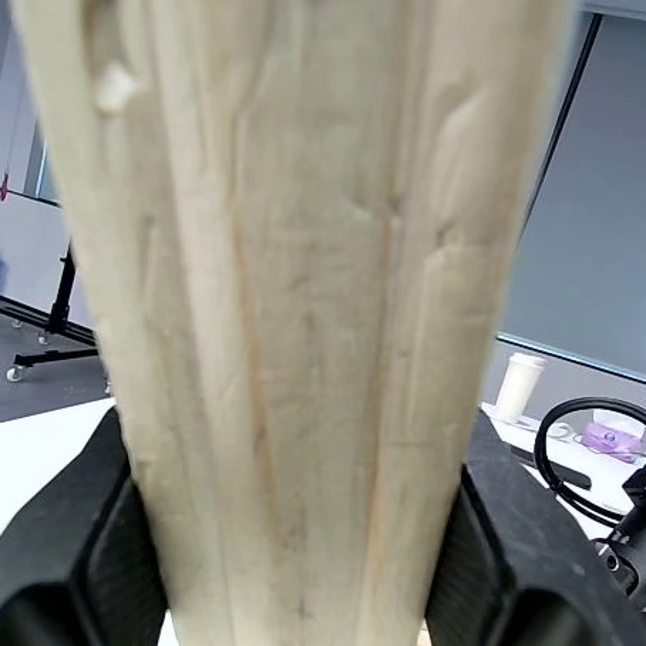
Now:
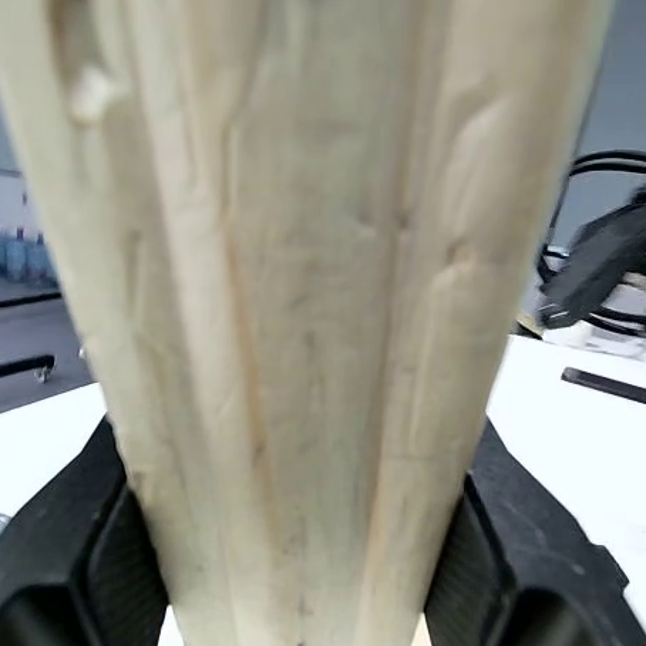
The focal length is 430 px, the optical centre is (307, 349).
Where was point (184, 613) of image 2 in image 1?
on the gripper
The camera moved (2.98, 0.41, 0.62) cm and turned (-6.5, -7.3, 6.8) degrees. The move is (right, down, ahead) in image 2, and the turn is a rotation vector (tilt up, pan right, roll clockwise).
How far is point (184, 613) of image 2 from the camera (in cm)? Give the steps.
Match in image 1: it moves with the camera, so can't triangulate
Depth ≈ 6.8 cm
